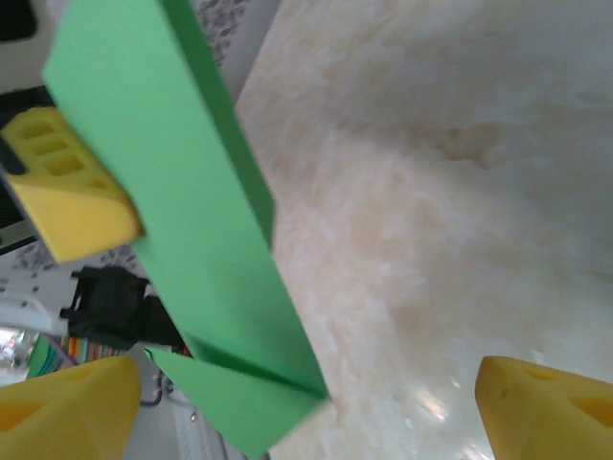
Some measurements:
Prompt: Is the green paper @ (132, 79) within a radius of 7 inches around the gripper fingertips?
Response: Yes.

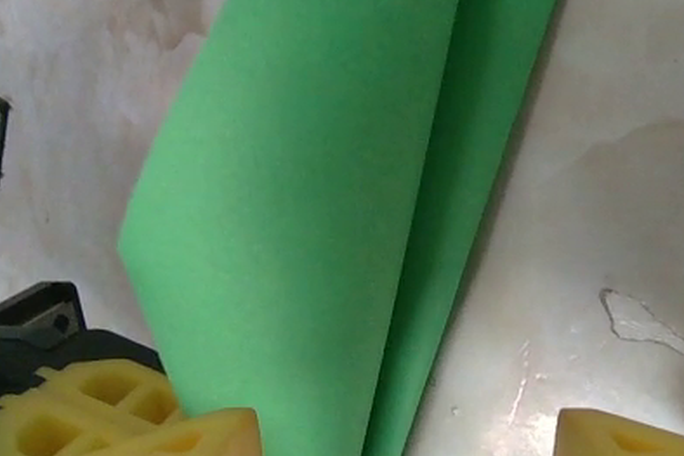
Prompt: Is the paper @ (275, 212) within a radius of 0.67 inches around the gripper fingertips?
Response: No.

